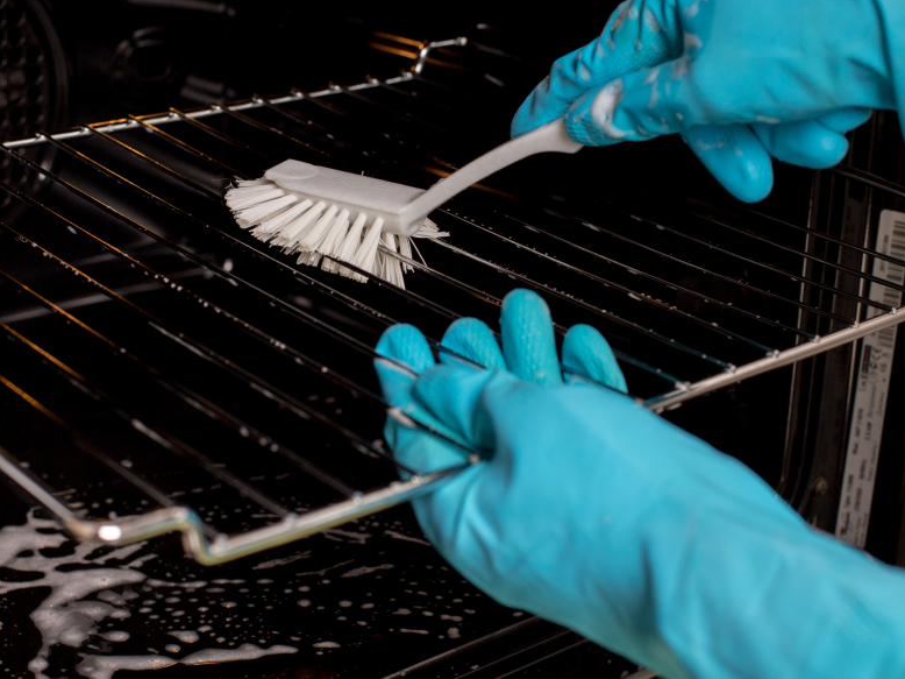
What's the overall length of the white sticker label? (Unit: inches) Leave out the unit.
=> 6.4
How about the white sticker label, does it exceed 1.5 inches across? Reply YES or NO.
=> NO
If I drew a straight line from the white sticker label at column 871, row 386 to the scrub brush at column 364, row 210, how long would it be? (Unit: inches) Leave out the unit.
=> 10.5
